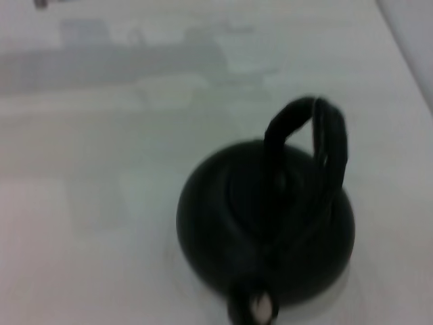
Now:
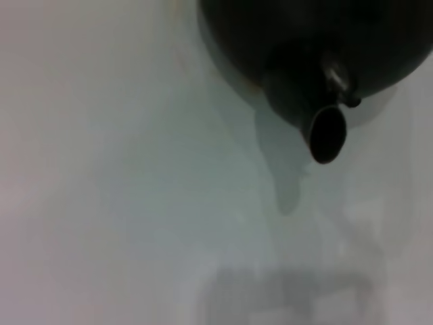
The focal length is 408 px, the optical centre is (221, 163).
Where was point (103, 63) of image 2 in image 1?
[127, 295]
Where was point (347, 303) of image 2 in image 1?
out of view
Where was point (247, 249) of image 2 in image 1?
out of view
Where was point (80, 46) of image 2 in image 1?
[111, 286]
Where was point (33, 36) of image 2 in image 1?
[81, 285]
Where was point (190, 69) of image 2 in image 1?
[187, 287]
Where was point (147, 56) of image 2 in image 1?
[156, 283]
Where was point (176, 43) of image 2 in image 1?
[176, 269]
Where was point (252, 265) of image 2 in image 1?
out of view
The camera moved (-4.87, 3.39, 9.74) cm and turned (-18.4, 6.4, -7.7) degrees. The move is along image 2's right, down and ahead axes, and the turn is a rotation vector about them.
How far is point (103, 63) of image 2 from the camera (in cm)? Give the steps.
In image 1: (127, 295)
Lens distortion: small
Corrected for the turn = (127, 295) rotated by (18.4, -6.4, 7.7) degrees = (75, 145)
Shift in y = 145 − 63 = 82 px
Pixels from centre = 145 − 163 = -18 px
Depth = (focal length × move down − pixels from centre × move ahead) / shift = (408 × 3.39 − (-18) × 9.74) / 82 = (1383.12 − (-175.32)) / 82 = 1558.44 / 82 = 19.0 cm
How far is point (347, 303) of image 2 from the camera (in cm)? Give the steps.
In image 1: out of view, so can't triangulate
Estimated depth ≈ 21.5 cm
